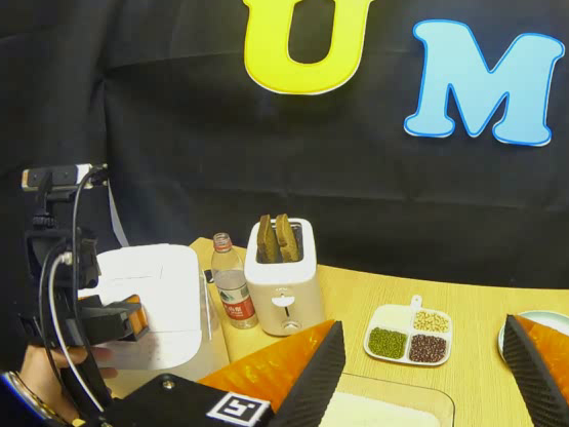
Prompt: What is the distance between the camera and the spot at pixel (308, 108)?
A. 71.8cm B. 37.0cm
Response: A.

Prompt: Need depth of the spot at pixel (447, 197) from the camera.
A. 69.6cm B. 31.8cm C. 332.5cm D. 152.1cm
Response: A.

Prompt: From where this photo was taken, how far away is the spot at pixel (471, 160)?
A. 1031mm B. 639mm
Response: B.

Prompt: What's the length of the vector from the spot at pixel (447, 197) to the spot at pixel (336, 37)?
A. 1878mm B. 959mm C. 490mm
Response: C.

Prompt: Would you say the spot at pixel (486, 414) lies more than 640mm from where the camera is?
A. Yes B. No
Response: B.

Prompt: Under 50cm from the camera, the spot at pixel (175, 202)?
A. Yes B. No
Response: B.

